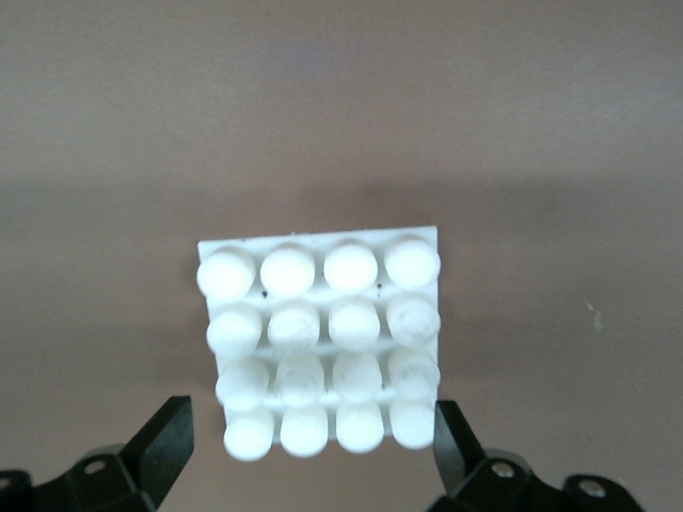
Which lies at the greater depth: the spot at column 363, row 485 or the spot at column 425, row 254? the spot at column 363, row 485
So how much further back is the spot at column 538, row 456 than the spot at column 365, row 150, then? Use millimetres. 50 millimetres
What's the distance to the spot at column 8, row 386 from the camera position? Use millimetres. 240 millimetres
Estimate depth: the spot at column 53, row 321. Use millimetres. 231 millimetres
